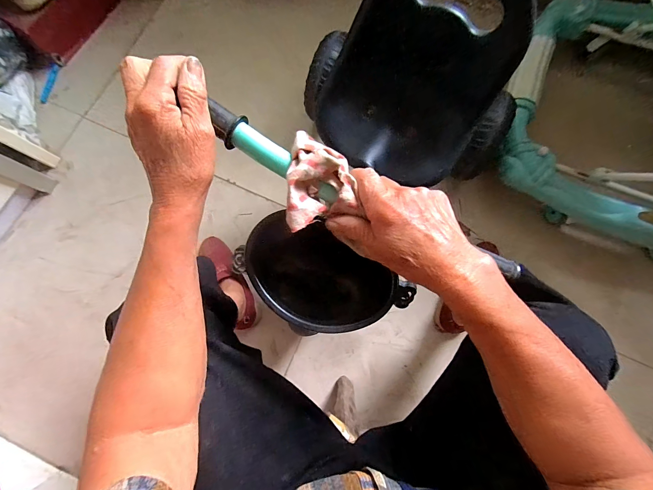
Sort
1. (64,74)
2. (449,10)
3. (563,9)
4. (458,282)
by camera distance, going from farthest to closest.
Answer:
(64,74), (563,9), (449,10), (458,282)

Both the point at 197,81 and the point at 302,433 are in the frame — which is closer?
the point at 197,81

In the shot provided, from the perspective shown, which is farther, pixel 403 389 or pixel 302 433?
pixel 403 389

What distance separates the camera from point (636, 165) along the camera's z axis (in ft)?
3.00

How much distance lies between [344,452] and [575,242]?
740mm

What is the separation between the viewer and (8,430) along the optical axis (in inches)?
26.26

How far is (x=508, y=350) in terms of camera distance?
0.24 m

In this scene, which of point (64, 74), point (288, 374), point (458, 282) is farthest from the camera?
point (64, 74)

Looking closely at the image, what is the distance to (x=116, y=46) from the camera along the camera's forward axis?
2.888ft

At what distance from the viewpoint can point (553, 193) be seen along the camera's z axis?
2.239 ft

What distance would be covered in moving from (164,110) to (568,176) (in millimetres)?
825

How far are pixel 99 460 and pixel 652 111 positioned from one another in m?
1.30

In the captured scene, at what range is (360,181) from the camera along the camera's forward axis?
0.26 metres

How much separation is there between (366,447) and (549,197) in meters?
0.67

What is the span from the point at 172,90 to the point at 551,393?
0.38 meters

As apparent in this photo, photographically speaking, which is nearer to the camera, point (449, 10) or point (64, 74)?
point (449, 10)

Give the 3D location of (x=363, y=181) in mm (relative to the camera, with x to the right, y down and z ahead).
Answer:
(33, -55, 260)

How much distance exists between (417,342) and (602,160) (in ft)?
2.94

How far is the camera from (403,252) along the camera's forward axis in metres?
0.25

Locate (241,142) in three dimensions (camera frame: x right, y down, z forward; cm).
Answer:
(-7.5, -8.9, 26.1)

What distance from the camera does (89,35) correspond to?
0.89 meters

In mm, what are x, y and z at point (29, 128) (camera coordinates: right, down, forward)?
(-765, -299, 768)

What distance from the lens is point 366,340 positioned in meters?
0.70
